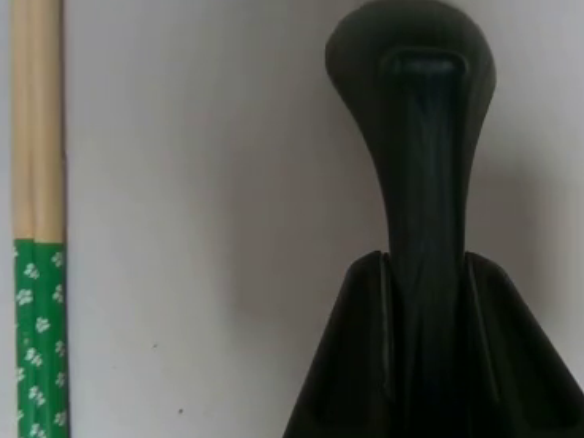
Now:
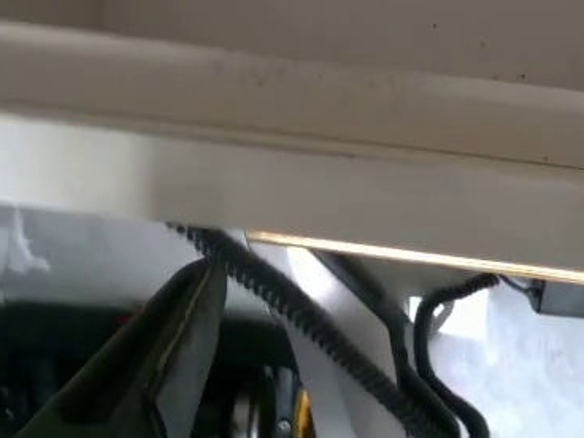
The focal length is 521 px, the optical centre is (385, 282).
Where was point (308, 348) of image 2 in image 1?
out of view
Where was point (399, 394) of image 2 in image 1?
out of view
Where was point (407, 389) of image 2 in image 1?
out of view
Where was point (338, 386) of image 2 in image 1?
out of view
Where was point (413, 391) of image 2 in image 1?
out of view
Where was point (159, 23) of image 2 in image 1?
out of view
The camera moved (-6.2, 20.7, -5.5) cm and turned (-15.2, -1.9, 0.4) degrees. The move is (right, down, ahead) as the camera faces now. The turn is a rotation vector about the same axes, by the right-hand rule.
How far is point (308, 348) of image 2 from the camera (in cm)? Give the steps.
In image 1: out of view, so can't triangulate
Depth by eye: about 40.6 cm
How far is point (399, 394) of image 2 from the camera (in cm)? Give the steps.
In image 1: out of view, so can't triangulate
Depth by eye: about 43.9 cm
